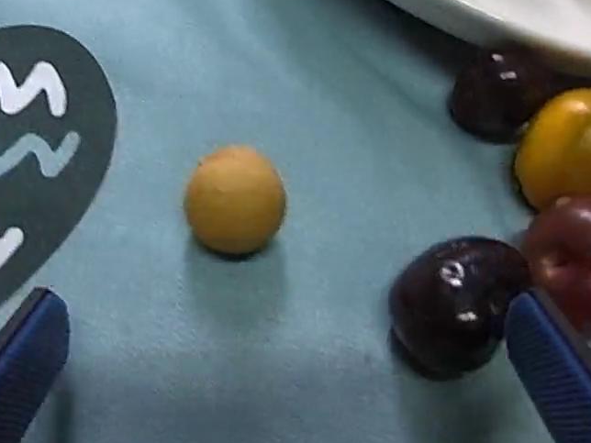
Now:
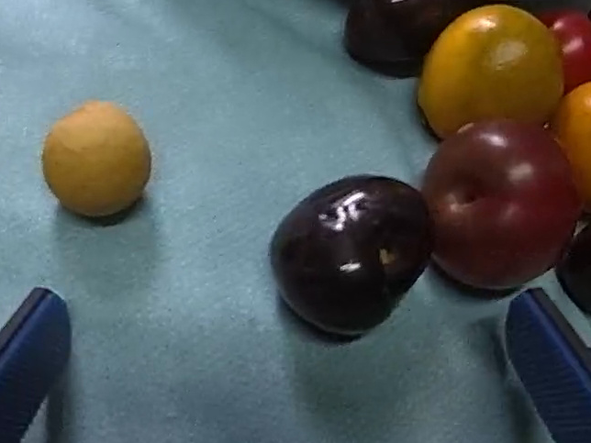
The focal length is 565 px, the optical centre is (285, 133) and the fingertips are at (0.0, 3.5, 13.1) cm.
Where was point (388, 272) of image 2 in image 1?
[495, 323]
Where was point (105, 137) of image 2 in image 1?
[254, 183]
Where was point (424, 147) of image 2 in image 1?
[517, 211]
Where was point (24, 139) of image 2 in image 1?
[154, 172]
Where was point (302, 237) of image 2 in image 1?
[424, 288]
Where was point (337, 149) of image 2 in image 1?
[444, 208]
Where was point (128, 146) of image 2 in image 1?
[272, 193]
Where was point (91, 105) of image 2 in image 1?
[237, 150]
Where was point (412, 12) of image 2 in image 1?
[518, 89]
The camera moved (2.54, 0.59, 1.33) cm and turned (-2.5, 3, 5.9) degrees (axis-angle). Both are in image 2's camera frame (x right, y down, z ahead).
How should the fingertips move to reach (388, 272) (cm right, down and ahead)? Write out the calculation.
In image 1: (495, 323)
Lens distortion: too large to triangulate
Depth by eye ≈ 10.9 cm
Right of the camera ≈ 2.1 cm
Down from the camera ≈ 2.8 cm
From the fingertips = (right, down, depth) - fingertips = (2.1, 2.8, 10.9) - (0.0, 3.5, 13.1) = (2.1, -0.7, -2.2) cm
Between the fingers? maybe
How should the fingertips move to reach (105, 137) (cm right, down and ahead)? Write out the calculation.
In image 1: (254, 183)
Lens distortion: small
Corrected for the turn = (254, 183) rotated by (2.5, -3, -5.9) degrees = (228, 163)
Parallax in x = 228 - 105 = 123 px
Pixels from centre = 228 - 285 = -57 px
Depth = (focal length * move right - pixels from centre * move ahead) / parallax = (565 * 2.54 - (-57) * 1.33) / 123 = (1435.1 - (-75.81)) / 123 = 1510.91 / 123 = 12.3 cm
Right of the camera = (x - centre x) * depth / focal length = (105 - 285) * 12.3 / 565 = -3.9 cm
Down from the camera = (y - centre y) * depth / focal length = (137 - 133) * 12.3 / 565 = 0.1 cm
From the fingertips = (right, down, depth) - fingertips = (-3.9, 0.1, 12.3) - (0.0, 3.5, 13.1) = (-3.9, -3.4, -0.8) cm
Between the fingers? no
